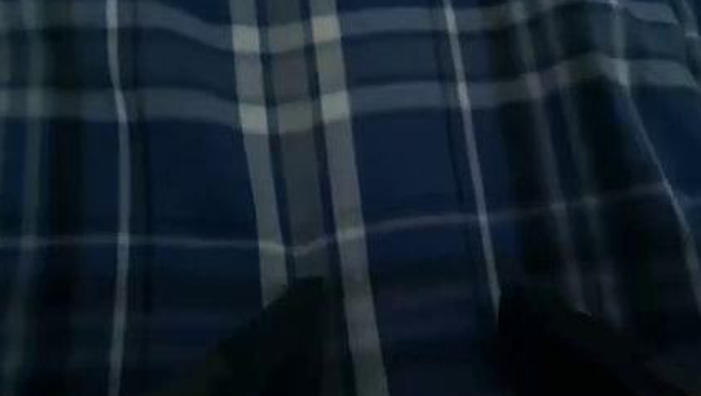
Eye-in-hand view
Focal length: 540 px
How far off is the surface at (5, 193) from the surface at (65, 260)? Tell me briefly.
Around 2.1 cm.
How far into the scene is the surface at (5, 193), counting from the camera? Tell me briefly.
Approximately 12.1 cm.
Depth-wise, the surface at (650, 361) or the surface at (479, 388): which comes first? Tell me briefly.
The closer one is the surface at (650, 361).
Find the depth of the surface at (469, 210). Tell me briefly.
It's roughly 12.1 cm from the lens.
please estimate depth for the surface at (123, 110)
Tell me briefly.
Roughly 12.7 cm.
What's the distance from my viewpoint to the surface at (22, 127)? Tell me briefly.
Maybe 12.5 cm.
